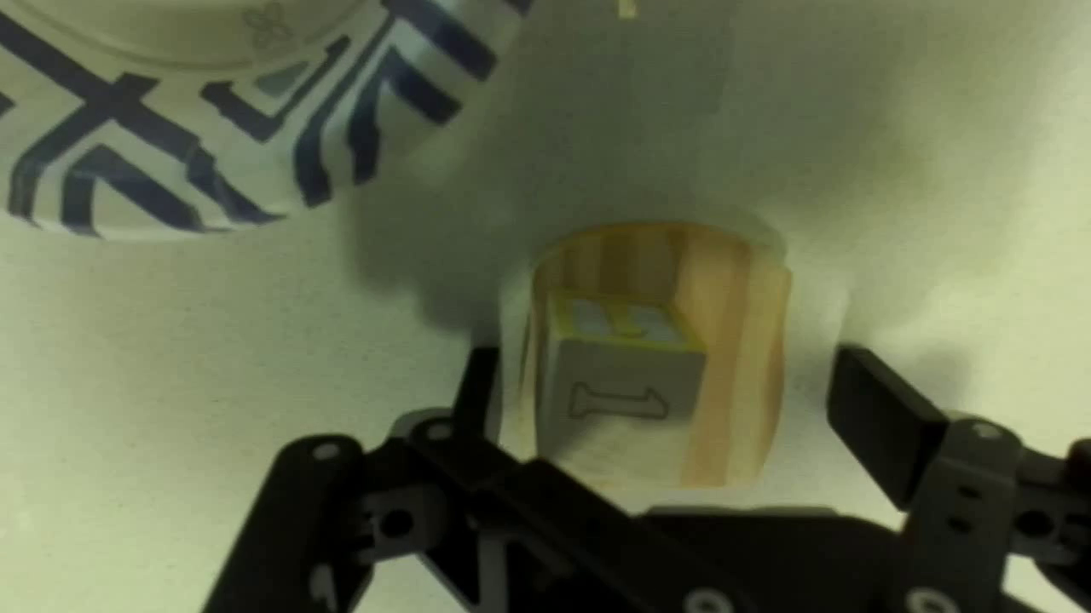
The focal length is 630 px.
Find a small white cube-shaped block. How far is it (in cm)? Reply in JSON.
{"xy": [623, 350], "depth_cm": 11.8}
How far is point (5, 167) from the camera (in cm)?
10.2
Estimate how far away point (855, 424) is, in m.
0.150
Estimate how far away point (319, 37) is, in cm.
12.7
